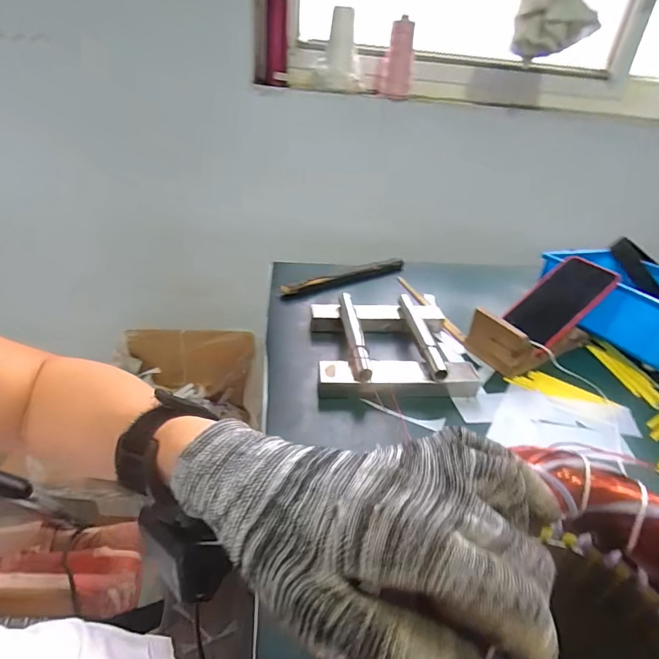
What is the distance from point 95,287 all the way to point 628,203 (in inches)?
69.97

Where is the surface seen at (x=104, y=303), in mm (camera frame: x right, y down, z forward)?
(-648, -76, 1184)

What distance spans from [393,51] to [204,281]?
73.6 centimetres

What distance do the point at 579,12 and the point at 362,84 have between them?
476 millimetres

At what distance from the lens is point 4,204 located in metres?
1.24

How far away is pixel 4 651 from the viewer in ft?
1.27

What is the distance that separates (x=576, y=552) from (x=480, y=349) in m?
0.38

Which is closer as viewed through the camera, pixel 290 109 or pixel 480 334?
pixel 480 334

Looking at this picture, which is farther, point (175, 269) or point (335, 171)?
point (335, 171)

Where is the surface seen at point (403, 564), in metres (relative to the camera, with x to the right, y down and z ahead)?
(0.023, 0.074, 0.132)

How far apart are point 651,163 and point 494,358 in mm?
1216

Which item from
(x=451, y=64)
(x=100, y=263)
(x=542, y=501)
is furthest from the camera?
(x=100, y=263)

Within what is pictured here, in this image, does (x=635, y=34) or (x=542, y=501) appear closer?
(x=542, y=501)

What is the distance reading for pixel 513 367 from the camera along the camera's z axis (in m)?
0.54

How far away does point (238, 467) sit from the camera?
175 mm

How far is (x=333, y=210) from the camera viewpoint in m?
1.64

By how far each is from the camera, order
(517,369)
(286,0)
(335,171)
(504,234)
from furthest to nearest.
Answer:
(504,234) > (335,171) > (286,0) > (517,369)

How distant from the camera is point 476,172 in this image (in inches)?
57.27

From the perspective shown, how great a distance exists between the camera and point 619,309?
57.4 centimetres

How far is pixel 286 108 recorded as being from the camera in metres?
1.11

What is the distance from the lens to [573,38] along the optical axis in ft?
2.96

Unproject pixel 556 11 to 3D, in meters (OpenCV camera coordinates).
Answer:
(0.476, -0.669, 0.849)

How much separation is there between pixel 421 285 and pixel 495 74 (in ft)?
2.27
